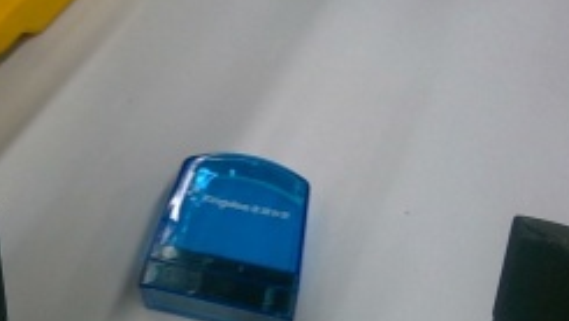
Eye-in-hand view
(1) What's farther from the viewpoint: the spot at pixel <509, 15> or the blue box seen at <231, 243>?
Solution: The spot at pixel <509, 15>.
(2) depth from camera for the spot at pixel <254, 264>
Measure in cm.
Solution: Around 16.4 cm.
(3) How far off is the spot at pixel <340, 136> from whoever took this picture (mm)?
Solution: Around 227 mm.
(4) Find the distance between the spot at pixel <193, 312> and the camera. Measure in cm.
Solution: Around 16.5 cm.
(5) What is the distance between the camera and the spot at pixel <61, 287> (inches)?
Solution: Around 6.8 in.
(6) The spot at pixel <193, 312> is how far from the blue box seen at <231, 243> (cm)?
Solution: Around 2.7 cm.
